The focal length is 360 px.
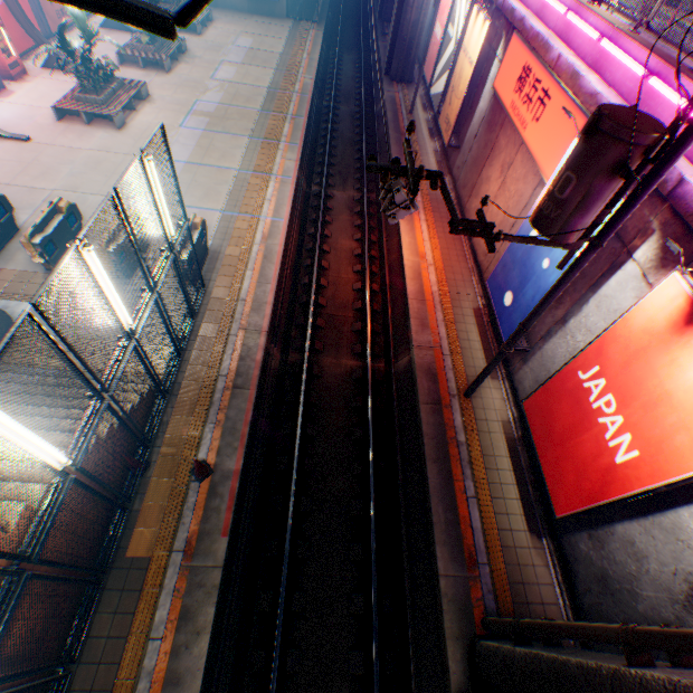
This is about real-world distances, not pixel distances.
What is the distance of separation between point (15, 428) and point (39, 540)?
6.40 ft

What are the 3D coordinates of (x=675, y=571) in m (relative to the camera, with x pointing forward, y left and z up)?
(5.60, -5.09, -3.49)

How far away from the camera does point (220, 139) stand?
1668cm

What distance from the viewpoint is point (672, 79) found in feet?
22.1

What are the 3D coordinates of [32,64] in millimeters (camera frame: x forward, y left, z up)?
(18537, 16449, 14796)

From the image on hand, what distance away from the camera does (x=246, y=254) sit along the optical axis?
12447 mm

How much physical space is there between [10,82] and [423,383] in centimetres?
2414

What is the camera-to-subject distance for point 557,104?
9.36 metres

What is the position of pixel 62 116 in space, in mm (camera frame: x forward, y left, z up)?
(15692, 12618, 10180)

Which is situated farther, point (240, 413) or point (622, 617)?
point (240, 413)

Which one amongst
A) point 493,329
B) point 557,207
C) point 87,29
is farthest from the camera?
point 87,29

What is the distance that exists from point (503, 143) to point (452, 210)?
30.3 feet

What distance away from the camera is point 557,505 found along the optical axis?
287 inches

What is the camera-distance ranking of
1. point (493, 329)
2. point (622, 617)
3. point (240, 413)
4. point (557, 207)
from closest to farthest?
point (557, 207)
point (622, 617)
point (240, 413)
point (493, 329)

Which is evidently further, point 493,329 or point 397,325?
point 397,325

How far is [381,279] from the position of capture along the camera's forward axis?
14.7 m

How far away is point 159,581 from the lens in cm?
689

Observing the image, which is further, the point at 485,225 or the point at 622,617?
the point at 622,617

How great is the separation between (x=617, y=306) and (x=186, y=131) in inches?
730

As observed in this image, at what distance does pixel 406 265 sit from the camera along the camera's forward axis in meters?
13.3

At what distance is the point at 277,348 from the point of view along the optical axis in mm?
11642

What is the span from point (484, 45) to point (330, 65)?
17.5 m

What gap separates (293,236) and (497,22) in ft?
36.6
